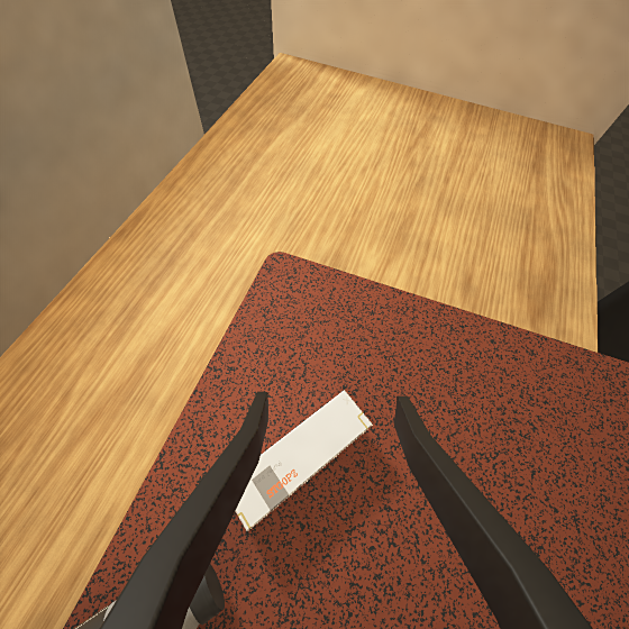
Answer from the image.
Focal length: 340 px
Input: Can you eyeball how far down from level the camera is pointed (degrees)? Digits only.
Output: 61
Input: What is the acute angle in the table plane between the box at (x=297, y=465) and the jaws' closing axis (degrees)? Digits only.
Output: 39
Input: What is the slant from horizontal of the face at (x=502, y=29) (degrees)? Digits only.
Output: 90
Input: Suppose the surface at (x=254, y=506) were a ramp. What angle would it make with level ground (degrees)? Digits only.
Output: 0
